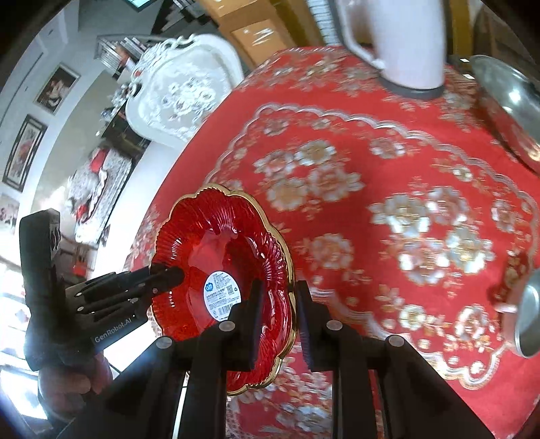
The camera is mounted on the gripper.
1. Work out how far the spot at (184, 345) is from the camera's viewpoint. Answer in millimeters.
The camera is 71 mm from the spot at (184, 345).
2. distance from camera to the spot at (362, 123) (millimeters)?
It's 273 mm away.
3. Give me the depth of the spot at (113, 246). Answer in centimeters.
Looks like 217.5 cm.
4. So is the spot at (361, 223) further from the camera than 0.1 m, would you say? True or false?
true
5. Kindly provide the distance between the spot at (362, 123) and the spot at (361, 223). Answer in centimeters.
Looks like 16.8 cm.
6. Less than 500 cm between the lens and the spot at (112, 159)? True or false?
true
